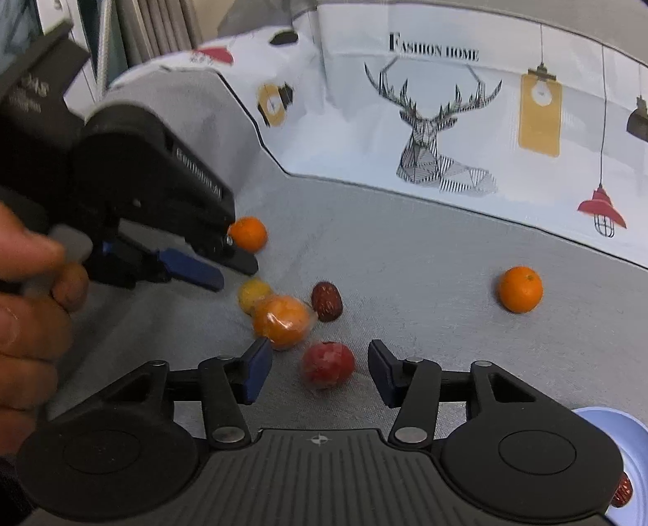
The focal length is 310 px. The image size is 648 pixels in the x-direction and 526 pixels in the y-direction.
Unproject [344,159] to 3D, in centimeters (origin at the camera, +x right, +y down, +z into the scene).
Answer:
(2.7, -13.4, 38.8)

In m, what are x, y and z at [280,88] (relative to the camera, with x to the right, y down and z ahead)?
(-0.056, -0.229, 0.357)

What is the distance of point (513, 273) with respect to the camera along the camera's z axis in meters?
0.216

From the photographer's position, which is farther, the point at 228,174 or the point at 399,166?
the point at 399,166

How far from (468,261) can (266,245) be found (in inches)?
7.53

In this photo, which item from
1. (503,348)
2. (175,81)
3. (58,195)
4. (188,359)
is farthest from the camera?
(175,81)

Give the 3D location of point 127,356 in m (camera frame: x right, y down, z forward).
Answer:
(-0.169, 0.079, 0.219)

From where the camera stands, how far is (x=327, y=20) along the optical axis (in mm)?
363

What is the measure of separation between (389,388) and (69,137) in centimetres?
14.9

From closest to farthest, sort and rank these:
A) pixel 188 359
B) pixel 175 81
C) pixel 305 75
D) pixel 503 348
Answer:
pixel 503 348
pixel 188 359
pixel 175 81
pixel 305 75

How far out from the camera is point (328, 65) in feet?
1.313

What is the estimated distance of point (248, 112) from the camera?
0.324 metres

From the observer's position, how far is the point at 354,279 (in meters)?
0.259

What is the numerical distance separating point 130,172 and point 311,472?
0.399ft

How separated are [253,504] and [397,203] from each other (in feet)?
1.042

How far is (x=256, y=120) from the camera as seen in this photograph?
33.4 cm

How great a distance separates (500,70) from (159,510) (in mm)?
483

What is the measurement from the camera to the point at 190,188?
12.4 centimetres

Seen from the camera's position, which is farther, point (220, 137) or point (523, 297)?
point (220, 137)

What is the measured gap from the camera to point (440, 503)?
3.7 cm

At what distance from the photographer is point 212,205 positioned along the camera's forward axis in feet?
0.458

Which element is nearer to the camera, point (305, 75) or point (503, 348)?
point (503, 348)

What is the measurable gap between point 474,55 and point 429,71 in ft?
0.238
